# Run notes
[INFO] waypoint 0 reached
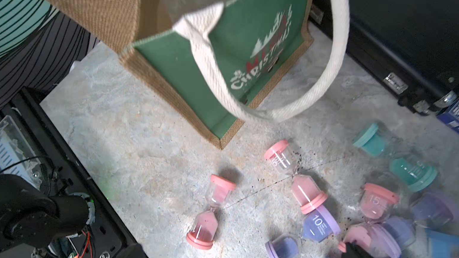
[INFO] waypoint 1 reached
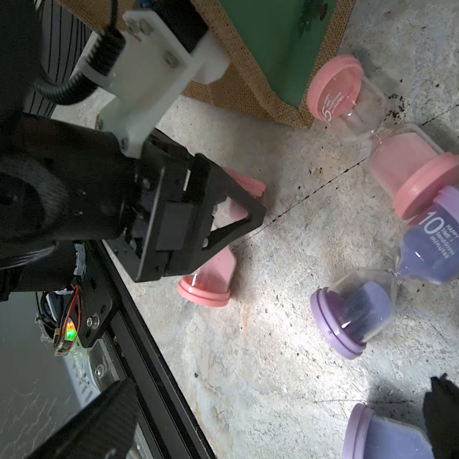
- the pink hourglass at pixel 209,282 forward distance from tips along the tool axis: 137 millimetres
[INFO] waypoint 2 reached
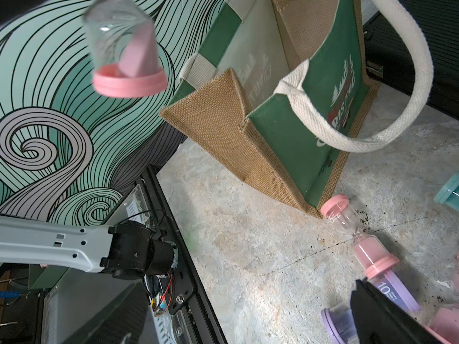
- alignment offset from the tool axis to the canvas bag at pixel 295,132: Right by 55 millimetres, up by 20 millimetres
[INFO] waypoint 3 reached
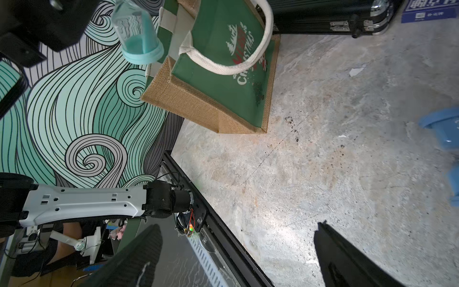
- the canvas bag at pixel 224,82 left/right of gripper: Left
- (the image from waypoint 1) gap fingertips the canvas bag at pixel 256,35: 183 millimetres
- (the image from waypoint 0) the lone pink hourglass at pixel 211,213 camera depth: 322 millimetres
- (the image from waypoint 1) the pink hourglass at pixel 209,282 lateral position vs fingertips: Left by 54 millimetres
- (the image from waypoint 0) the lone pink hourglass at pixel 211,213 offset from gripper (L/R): Left by 49 millimetres
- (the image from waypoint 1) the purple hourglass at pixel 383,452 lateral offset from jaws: Right by 58 millimetres
